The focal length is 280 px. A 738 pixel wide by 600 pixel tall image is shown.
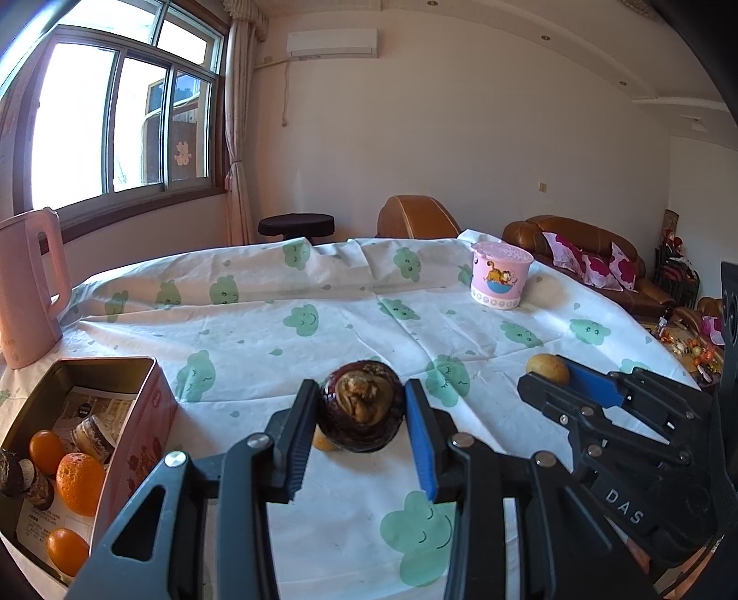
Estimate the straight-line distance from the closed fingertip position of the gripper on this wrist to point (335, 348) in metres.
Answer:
0.16

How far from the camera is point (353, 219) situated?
2404 mm

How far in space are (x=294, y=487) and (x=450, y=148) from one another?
262.8cm

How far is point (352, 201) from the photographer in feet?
7.65

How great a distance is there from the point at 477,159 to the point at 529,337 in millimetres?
2424

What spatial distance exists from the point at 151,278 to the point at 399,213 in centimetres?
130.2

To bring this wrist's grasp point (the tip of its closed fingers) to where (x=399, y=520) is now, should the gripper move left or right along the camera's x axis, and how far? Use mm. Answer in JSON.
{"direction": "right", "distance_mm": 23}

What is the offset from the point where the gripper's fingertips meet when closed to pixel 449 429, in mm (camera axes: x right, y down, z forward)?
(30, 3, -45)

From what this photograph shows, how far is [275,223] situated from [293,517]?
2.05 meters

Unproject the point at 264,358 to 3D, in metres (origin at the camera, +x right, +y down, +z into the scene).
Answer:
(-0.096, 0.042, 0.264)

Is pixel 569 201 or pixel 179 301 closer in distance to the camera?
pixel 179 301

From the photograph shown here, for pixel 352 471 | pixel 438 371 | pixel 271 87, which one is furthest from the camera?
pixel 271 87

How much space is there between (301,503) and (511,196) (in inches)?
111.20

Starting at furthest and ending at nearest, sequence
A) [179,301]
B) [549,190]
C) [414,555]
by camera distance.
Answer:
[549,190], [179,301], [414,555]

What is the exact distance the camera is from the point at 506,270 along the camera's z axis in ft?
1.17

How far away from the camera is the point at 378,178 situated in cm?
223.0

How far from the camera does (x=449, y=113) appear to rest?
1911 mm

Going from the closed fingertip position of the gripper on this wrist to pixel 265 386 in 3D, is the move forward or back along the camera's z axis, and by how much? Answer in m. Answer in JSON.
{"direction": "forward", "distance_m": 0.099}

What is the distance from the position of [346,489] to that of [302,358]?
0.472ft

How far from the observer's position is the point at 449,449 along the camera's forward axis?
2.93 inches

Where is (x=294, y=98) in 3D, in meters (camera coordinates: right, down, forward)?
(-0.576, -1.897, 1.871)

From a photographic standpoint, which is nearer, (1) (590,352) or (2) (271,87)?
(1) (590,352)

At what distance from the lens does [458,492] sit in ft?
0.21

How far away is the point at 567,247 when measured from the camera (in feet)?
5.81

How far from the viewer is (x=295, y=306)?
0.36 metres

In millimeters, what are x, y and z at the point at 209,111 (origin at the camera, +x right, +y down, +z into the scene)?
(-1172, -1585, 1515)
